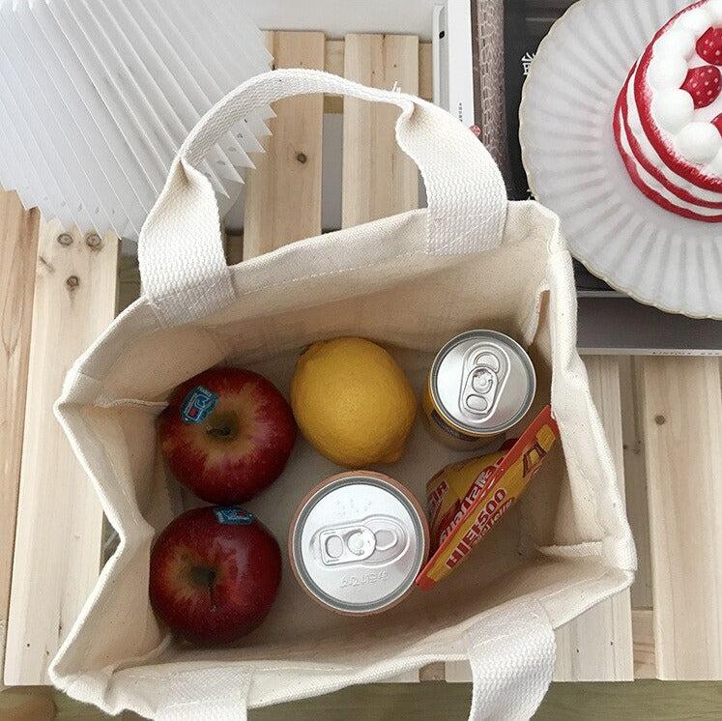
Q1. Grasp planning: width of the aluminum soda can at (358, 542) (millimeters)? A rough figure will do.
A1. Around 67 millimetres across.

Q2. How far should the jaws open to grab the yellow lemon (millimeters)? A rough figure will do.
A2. I'd estimate 71 millimetres.

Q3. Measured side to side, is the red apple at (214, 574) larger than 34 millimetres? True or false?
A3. true

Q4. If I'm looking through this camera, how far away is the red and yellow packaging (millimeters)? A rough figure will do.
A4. Somewhere near 581 millimetres.

